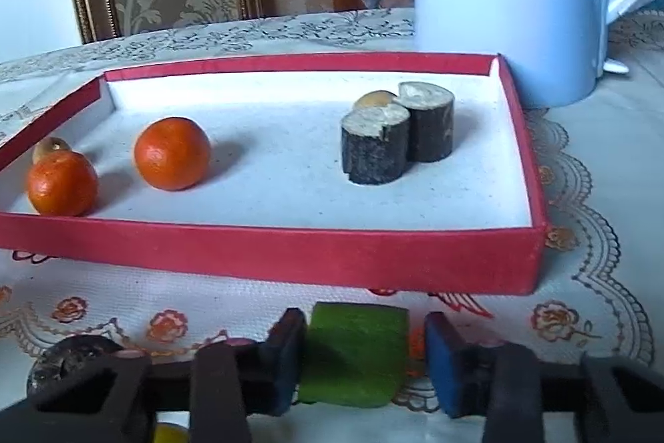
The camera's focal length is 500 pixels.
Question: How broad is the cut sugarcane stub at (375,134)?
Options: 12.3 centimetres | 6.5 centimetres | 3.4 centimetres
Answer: 3.4 centimetres

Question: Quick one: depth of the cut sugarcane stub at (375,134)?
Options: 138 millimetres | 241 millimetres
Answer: 241 millimetres

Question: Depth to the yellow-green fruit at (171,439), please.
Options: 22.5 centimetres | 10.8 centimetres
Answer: 10.8 centimetres

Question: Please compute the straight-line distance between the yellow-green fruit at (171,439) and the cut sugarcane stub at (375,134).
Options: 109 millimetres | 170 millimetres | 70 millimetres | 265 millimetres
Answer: 170 millimetres

